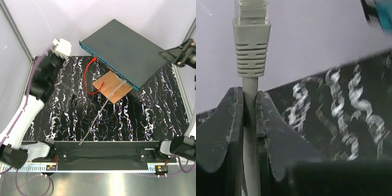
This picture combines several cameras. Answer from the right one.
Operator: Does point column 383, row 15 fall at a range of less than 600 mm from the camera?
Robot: yes
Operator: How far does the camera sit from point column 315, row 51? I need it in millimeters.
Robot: It's about 669 mm away.
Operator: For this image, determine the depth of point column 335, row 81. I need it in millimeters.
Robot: Its depth is about 686 mm.
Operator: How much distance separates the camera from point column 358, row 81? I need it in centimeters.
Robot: Maybe 67 cm.
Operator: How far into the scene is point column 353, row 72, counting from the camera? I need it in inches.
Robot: About 27 in.
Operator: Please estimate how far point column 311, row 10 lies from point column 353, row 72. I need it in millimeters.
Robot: roughly 165 mm
